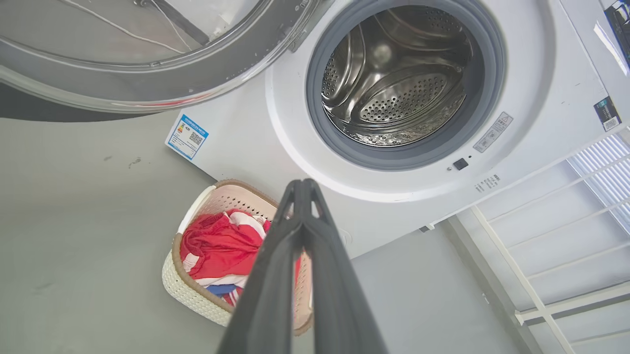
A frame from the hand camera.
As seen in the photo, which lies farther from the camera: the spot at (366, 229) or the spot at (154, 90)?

The spot at (366, 229)

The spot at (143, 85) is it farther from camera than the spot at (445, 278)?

No

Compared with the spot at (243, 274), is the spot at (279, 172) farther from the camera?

Yes

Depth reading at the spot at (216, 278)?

0.433m

